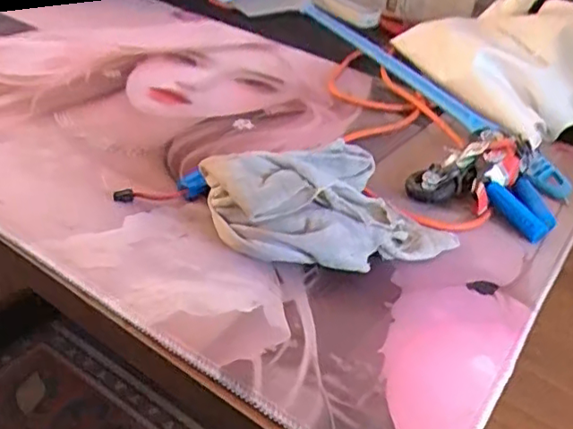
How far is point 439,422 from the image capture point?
0.280 meters

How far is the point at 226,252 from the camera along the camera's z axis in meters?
0.359

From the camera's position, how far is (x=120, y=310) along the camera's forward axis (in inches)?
12.45

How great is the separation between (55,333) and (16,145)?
2.806ft

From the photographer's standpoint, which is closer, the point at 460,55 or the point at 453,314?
the point at 453,314

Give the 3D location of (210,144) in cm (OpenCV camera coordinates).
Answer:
(-6.1, -5.6, 47.7)

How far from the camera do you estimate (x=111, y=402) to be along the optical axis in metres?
1.188

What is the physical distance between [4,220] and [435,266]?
27.1 centimetres

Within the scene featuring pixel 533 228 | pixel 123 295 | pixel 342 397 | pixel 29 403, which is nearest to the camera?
pixel 342 397

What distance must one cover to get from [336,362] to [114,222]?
6.68 inches

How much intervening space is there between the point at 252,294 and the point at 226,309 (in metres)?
0.018

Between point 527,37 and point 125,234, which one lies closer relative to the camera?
point 125,234

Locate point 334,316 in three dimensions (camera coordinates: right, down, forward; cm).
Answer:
(2.7, 5.7, 33.1)

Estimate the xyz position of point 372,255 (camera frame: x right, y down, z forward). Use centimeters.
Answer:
(5.2, 2.5, 36.2)

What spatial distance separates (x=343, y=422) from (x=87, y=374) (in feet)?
3.456

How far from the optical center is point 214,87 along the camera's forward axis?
0.573 m

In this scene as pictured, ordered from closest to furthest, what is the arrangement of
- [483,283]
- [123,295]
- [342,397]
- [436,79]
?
[342,397], [123,295], [483,283], [436,79]

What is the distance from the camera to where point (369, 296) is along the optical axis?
13.58 inches

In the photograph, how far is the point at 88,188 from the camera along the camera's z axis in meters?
0.423

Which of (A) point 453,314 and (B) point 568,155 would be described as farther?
(B) point 568,155

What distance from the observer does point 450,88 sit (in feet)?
1.860

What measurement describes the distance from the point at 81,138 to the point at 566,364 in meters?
0.359

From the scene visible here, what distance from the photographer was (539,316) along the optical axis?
0.351 m
